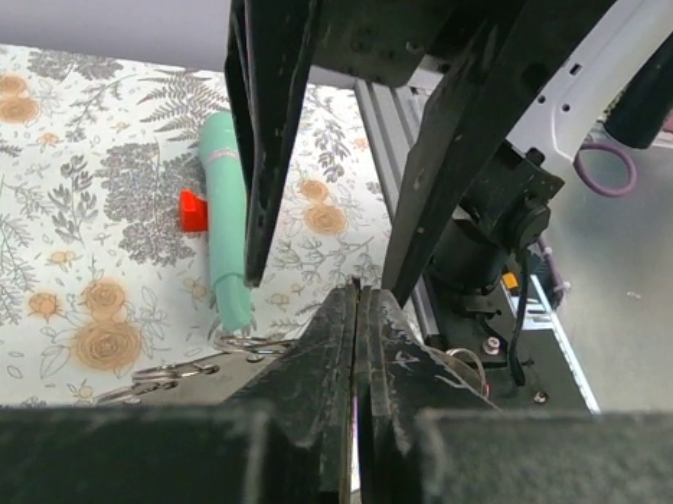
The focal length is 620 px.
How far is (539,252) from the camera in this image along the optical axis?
0.60m

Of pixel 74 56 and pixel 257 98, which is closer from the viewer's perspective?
pixel 257 98

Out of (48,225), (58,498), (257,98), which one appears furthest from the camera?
(48,225)

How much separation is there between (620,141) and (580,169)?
0.400 ft

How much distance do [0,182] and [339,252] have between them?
28.3cm

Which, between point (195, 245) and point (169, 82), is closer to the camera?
point (195, 245)

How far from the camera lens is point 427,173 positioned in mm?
171

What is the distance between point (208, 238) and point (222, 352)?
0.11 metres

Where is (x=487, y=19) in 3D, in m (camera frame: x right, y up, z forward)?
(0.039, 0.059, 0.153)

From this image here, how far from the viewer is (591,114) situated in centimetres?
42.0

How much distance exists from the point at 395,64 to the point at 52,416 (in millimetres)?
172

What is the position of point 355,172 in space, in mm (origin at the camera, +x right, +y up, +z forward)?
(20, 82, 629)

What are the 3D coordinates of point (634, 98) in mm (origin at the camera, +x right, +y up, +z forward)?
(381, 196, 758)

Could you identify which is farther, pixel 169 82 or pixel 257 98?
pixel 169 82

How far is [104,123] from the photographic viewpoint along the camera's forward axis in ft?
1.96

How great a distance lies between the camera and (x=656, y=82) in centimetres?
73.3

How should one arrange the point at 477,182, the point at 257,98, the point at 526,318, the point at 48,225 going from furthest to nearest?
the point at 526,318, the point at 48,225, the point at 477,182, the point at 257,98

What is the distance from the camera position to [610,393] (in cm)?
49.9

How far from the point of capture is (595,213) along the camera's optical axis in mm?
676

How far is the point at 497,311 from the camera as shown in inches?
20.58

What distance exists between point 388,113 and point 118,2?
1.023ft

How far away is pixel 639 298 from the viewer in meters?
0.59

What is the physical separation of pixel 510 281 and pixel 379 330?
0.49 meters
